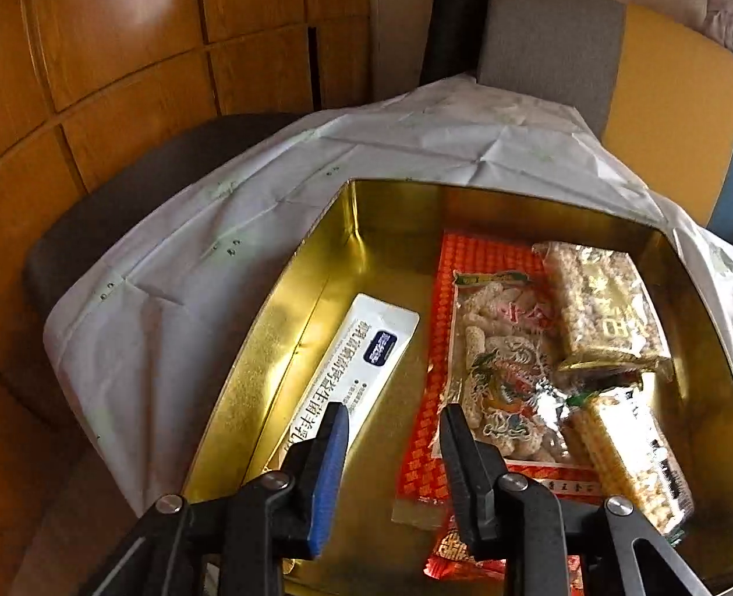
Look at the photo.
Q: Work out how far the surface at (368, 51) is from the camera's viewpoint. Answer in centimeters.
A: 113.9 cm.
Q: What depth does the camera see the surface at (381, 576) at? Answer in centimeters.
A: 12.8 cm.
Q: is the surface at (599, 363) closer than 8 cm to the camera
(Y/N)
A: N.
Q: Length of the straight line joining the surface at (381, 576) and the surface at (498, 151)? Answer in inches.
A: 18.1 in.
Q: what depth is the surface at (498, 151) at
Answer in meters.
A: 0.415 m.
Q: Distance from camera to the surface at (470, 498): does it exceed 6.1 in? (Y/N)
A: N.
